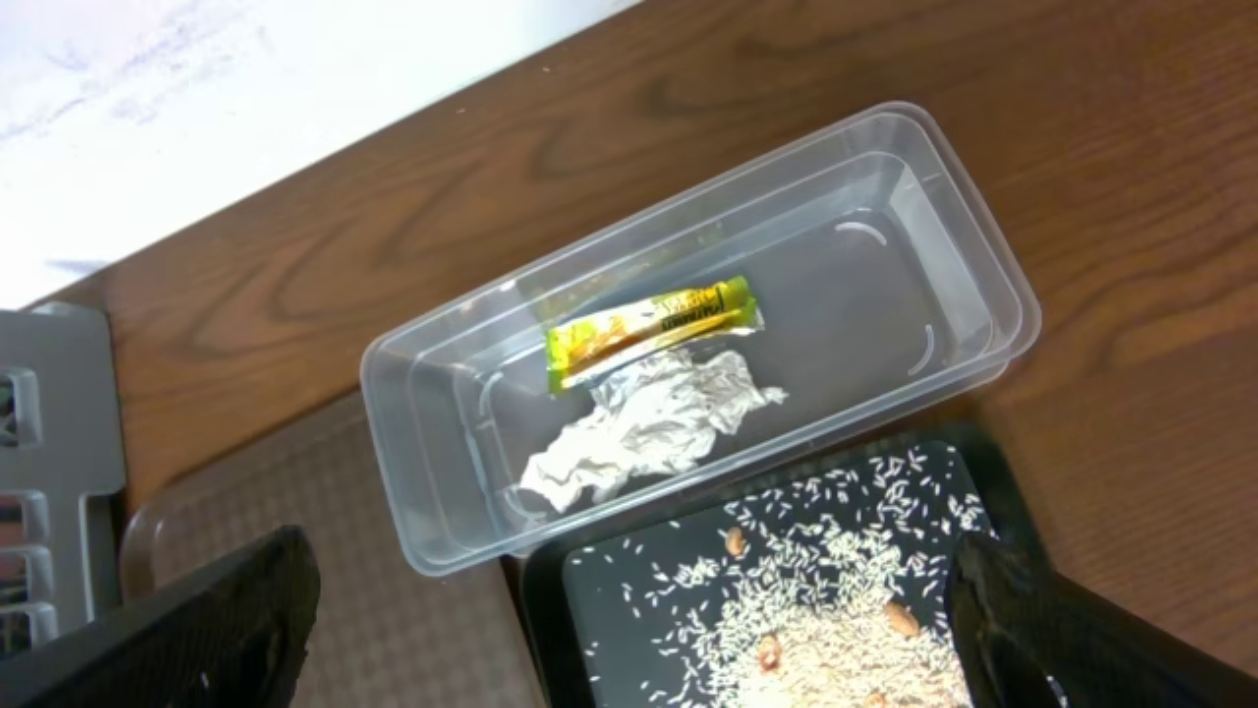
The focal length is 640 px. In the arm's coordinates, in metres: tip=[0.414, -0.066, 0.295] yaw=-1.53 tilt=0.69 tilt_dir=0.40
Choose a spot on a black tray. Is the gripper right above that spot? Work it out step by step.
Black tray: pixel (964, 451)
Going straight down, the gripper lands at: (765, 514)
Offset right in the picture: about 0.111 m
Offset up in the picture: about 0.036 m
Picture right, in the arm's axes = (cos(yaw), sin(yaw)) = (cos(-1.53), sin(-1.53)) = (0.041, -0.999)
Picture up, in the arm's axes = (-sin(yaw), cos(yaw)) = (0.999, 0.041)
Move = offset right * picture right + offset up * picture up = 0.111 * (0.041, -0.999) + 0.036 * (0.999, 0.041) = (0.041, -0.109) m
Target = tip + move = (0.414, -0.066) + (0.041, -0.109) = (0.455, -0.175) m
Length of the move = sqrt(0.041^2 + (-0.109)^2) = 0.116 m
Lined up (within 0.02 m)? 0.116 >= 0.02, so no
